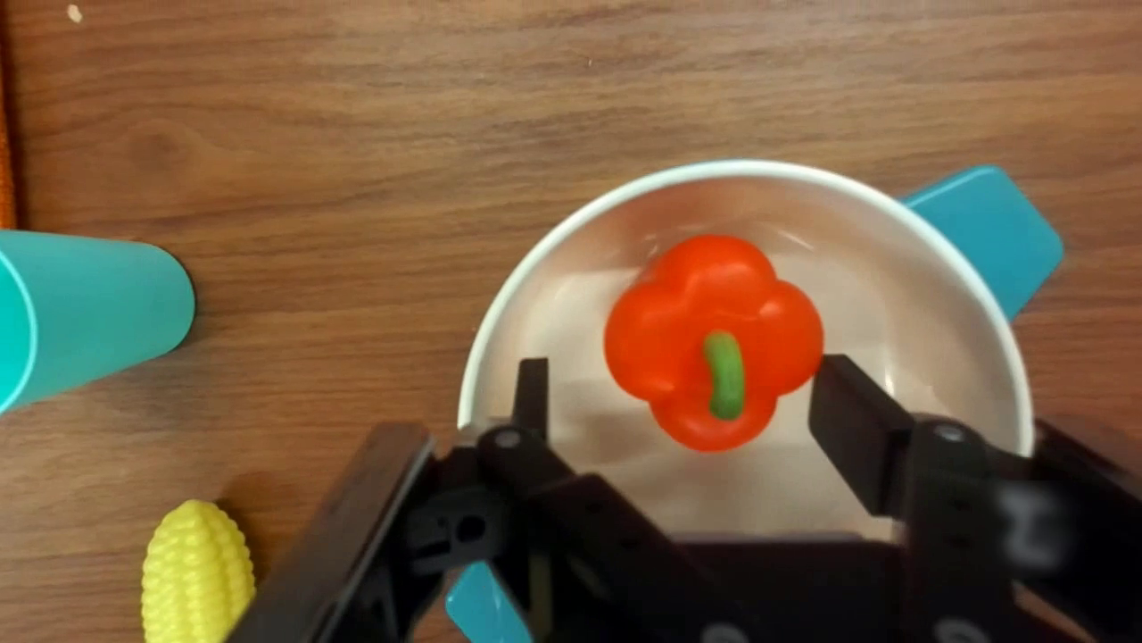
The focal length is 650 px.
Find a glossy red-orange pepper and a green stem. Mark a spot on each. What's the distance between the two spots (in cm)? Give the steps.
Glossy red-orange pepper: at (670, 334), depth ≈ 16.4 cm
Green stem: at (726, 375), depth ≈ 15.3 cm
Gap across the image ≈ 1.5 cm
Depth gap = 16.4 − 15.3 = 1.1 cm
Distance = √(gap across the image² + depth gap²) = √(1.5² + 1.1²) = 1.9 cm
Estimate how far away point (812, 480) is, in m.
0.213
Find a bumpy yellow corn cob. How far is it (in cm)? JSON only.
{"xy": [196, 572], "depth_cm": 20.8}
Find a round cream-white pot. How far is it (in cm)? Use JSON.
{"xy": [861, 276], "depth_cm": 17.8}
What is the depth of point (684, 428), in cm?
16.9
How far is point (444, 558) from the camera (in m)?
0.115
